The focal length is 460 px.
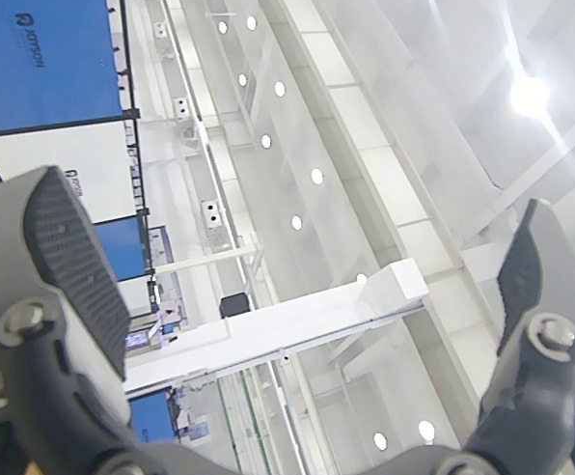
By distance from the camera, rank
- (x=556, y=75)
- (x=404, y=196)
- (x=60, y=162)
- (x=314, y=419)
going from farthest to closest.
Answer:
(x=314, y=419) > (x=404, y=196) > (x=556, y=75) > (x=60, y=162)

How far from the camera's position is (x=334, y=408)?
7285 millimetres

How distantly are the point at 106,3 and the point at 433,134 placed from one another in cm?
421.4

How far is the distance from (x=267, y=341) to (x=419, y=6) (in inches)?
180.77

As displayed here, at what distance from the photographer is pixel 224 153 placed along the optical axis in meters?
7.662

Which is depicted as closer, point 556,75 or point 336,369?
point 556,75

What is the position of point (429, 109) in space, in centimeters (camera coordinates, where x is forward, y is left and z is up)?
(547.0, -174.8, 156.0)

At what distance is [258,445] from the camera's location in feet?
24.278

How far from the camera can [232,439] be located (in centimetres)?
735.9

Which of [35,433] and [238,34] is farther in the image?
[238,34]

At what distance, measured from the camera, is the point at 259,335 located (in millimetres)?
6087

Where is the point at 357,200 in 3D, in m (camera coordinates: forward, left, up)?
(6.219, -0.955, 0.504)

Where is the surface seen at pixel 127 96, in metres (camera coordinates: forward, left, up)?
(3.029, 1.078, 0.951)

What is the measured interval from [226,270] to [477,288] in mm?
3664

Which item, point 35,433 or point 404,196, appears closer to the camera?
point 35,433

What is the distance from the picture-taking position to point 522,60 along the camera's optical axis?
445.8cm

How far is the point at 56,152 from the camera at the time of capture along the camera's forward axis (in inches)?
129.17

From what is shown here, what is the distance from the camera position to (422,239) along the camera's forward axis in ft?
18.301

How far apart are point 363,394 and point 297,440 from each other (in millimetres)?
1175

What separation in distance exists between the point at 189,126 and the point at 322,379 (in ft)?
14.767

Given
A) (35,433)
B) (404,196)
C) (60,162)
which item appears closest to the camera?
(35,433)

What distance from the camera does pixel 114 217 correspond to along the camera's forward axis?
13.704 feet

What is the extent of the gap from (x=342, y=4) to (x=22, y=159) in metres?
4.873
